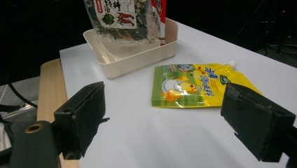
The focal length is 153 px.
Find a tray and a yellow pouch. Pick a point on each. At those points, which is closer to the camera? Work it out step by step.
Tray: pixel (140, 59), depth ≈ 38.6 cm
Yellow pouch: pixel (196, 85), depth ≈ 31.0 cm
Comparison: 31.0 < 38.6
Answer: yellow pouch
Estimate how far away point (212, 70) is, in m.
0.360
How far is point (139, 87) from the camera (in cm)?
35.5
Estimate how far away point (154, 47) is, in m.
0.415
